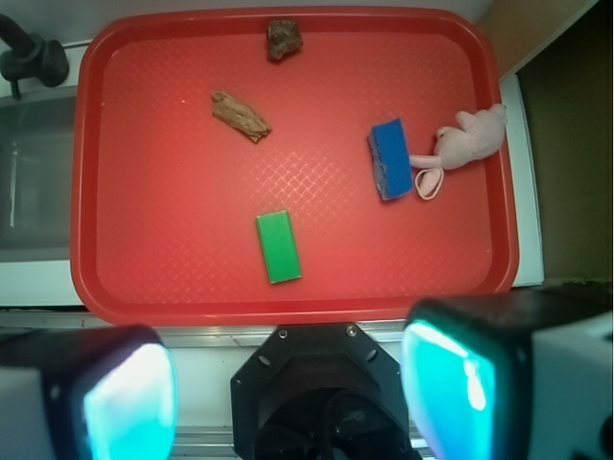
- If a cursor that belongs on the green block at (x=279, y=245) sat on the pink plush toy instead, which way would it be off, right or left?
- right
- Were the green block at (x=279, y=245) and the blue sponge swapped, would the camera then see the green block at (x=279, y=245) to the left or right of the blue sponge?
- right
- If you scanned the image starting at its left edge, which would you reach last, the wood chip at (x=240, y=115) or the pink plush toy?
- the pink plush toy
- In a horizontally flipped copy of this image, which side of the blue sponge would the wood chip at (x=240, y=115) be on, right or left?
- right
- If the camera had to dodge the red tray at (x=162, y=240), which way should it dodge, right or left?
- right
